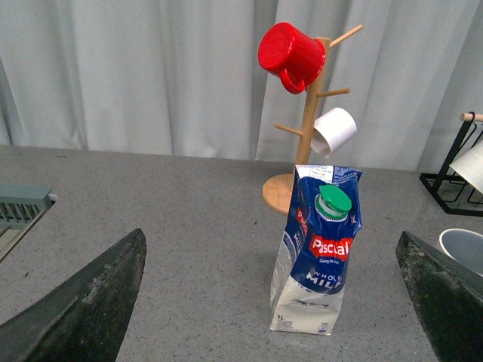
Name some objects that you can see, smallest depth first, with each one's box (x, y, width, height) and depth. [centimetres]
- blue and white milk carton: [270, 165, 91, 171]; 26.9 cm
- red mug: [258, 22, 68, 72]; 38.9 cm
- white mug: [439, 229, 44, 47]; 39.7 cm
- white mug: [311, 107, 46, 51]; 51.6 cm
- white mug: [450, 141, 33, 52]; 53.3 cm
- gray plastic crate: [0, 184, 52, 45]; 54.8 cm
- wooden mug tree: [262, 25, 101, 190]; 59.1 cm
- black dish rack: [420, 112, 63, 105]; 61.2 cm

